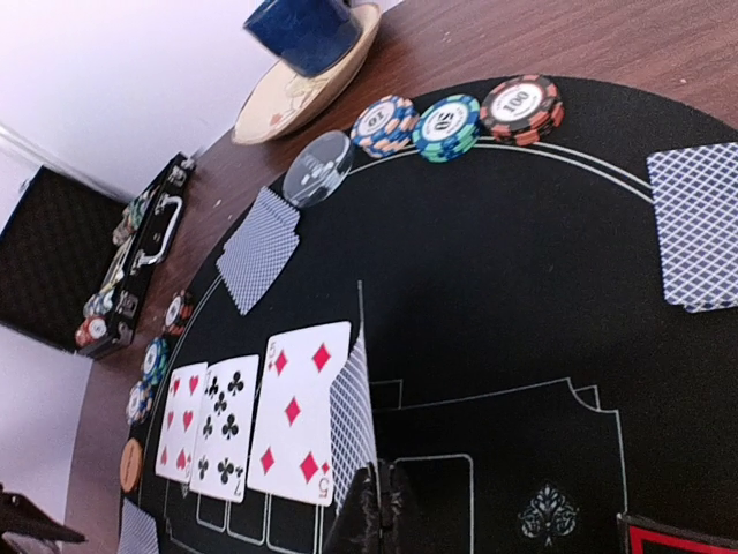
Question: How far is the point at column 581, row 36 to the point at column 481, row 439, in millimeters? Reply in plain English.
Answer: The Euclidean distance from the point at column 581, row 36 to the point at column 481, row 439 measures 214mm.

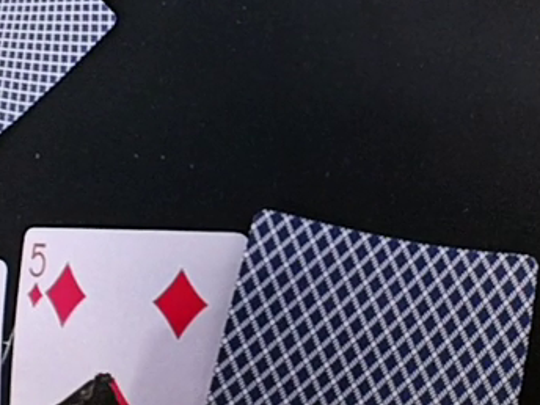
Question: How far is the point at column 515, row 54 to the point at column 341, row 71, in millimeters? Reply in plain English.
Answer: The Euclidean distance from the point at column 515, row 54 to the point at column 341, row 71 measures 45mm.

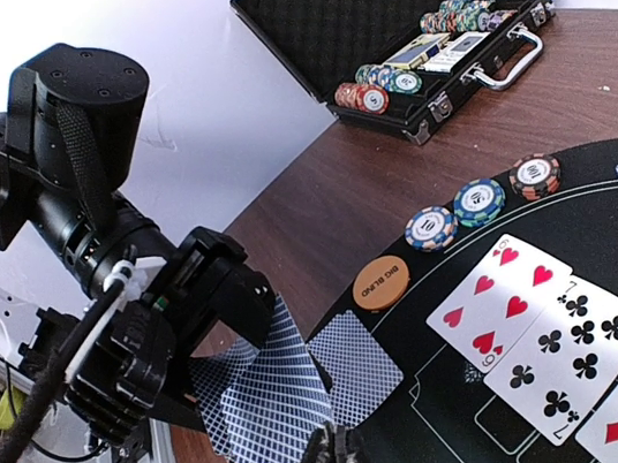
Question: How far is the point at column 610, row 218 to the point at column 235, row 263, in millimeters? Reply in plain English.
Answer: The Euclidean distance from the point at column 610, row 218 to the point at column 235, row 263 measures 231mm.

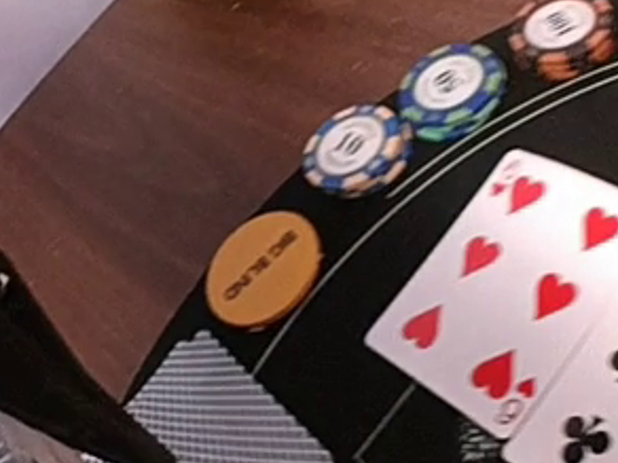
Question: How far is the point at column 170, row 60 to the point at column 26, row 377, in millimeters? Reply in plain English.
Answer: The Euclidean distance from the point at column 170, row 60 to the point at column 26, row 377 measures 299mm.

